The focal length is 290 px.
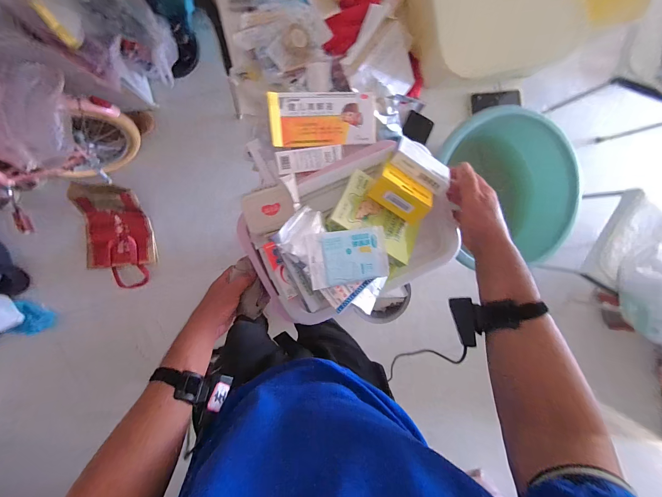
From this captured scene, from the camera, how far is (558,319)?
1.863m

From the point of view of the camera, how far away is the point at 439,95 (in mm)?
732

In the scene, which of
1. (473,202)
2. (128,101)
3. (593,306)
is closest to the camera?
(473,202)

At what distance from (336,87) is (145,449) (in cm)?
66.1

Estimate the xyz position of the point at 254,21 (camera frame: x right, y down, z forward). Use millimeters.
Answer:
(-159, -469, 592)

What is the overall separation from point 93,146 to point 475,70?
1306 mm

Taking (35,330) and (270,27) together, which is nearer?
(270,27)

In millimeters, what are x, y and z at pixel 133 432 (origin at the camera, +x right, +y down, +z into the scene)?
(-237, 221, 344)

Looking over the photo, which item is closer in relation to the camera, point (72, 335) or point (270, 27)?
point (270, 27)

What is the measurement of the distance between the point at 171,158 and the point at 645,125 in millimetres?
2485

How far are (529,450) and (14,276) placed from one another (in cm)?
186.9

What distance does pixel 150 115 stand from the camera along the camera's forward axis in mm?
1219

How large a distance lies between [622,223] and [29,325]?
8.740 feet

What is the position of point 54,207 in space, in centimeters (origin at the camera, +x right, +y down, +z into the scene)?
(-126.0, -18.9, 130.3)

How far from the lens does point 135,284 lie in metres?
1.321

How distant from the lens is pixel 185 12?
41.68 inches

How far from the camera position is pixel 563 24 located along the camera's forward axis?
528 mm

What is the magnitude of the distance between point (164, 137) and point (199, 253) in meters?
0.747

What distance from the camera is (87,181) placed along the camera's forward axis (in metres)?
1.184

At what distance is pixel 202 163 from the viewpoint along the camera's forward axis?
1.520 m

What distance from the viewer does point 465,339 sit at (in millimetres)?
405

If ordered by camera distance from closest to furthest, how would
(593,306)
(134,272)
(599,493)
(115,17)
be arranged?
1. (599,493)
2. (115,17)
3. (134,272)
4. (593,306)

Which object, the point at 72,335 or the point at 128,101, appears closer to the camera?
the point at 128,101
